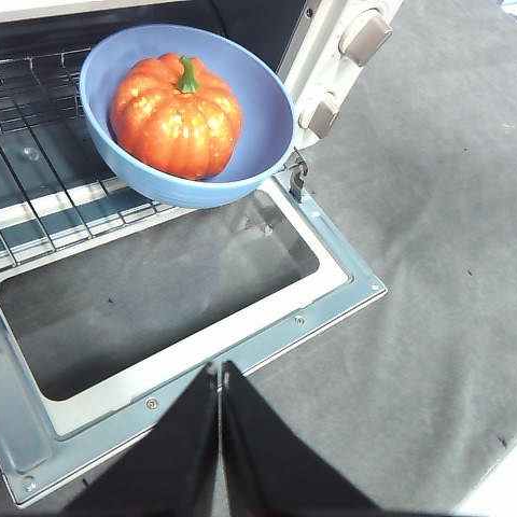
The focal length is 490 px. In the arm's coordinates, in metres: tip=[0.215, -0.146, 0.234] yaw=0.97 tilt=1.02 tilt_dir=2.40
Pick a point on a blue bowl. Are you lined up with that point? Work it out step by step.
Blue bowl: at (268, 117)
Spot straight below the gripper: (144, 511)
Offset right in the image ≈ 0.054 m
Offset up in the image ≈ 0.232 m
Image right, in the arm's axes = (cos(yaw), sin(yaw)) = (cos(0.97), sin(0.97)) = (0.565, 0.825)
Image up, in the arm's axes = (-sin(yaw), cos(yaw)) = (-0.825, 0.565)
Move = offset right × image right + offset up × image up = 0.054 × (0.565, 0.825) + 0.232 × (-0.825, 0.565) = (-0.161, 0.176) m
New position = tip + move = (0.215, -0.146) + (-0.161, 0.176) = (0.054, 0.030) m
Distance to move = √((-0.161)² + 0.176²) = 0.239 m
Lined up (within 0.02 m)? 0.239 ≥ 0.02, so no
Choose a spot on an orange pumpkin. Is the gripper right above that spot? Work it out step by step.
Orange pumpkin: at (177, 115)
Spot straight below the gripper: (144, 511)
Offset right in the image ≈ -0.012 m (measured in the arm's xy plane; from this camera angle, the point appears right of the landing spot)
Offset up in the image ≈ 0.192 m
Image right, in the arm's axes = (cos(yaw), sin(yaw)) = (cos(0.97), sin(0.97)) = (0.565, 0.825)
Image up, in the arm's axes = (-sin(yaw), cos(yaw)) = (-0.825, 0.565)
Move = offset right × image right + offset up × image up = -0.012 × (0.565, 0.825) + 0.192 × (-0.825, 0.565) = (-0.165, 0.099) m
New position = tip + move = (0.215, -0.146) + (-0.165, 0.099) = (0.050, -0.047) m
Distance to move = √((-0.165)² + 0.099²) = 0.192 m
Lined up (within 0.02 m)? 0.192 ≥ 0.02, so no
